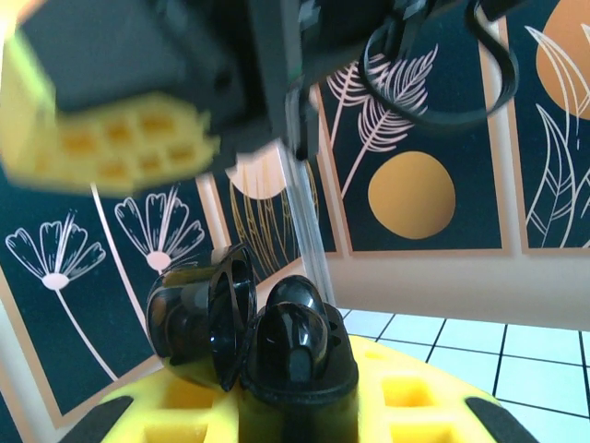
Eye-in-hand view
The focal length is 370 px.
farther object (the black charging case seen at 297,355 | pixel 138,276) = pixel 138,276
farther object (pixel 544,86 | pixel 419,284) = pixel 419,284
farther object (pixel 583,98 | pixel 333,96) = pixel 333,96
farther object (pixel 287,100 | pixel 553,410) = pixel 553,410
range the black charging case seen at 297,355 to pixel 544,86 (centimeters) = 68.0
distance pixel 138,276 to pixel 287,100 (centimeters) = 50.8
